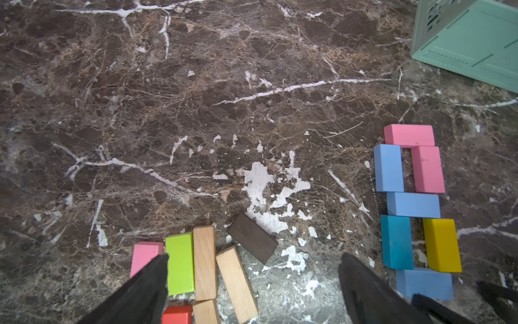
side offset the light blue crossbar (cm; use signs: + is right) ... 21.3
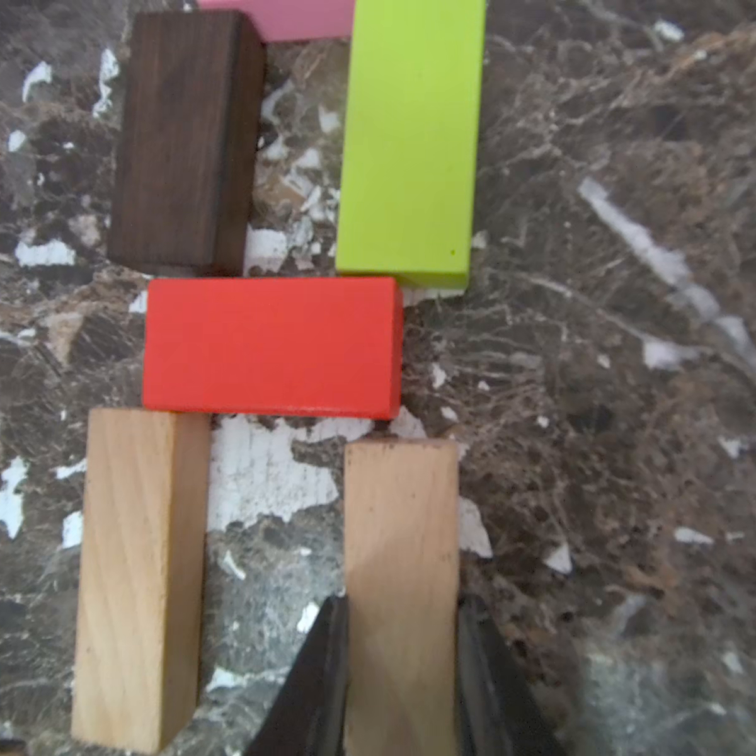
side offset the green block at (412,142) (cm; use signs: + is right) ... 0.2
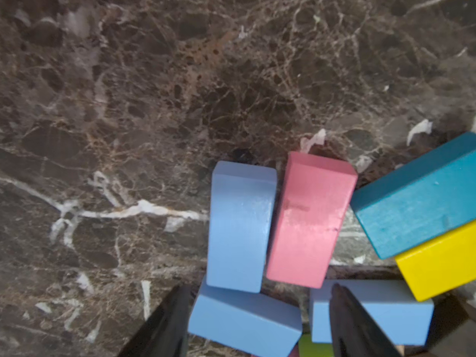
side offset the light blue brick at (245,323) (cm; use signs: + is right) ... -0.8
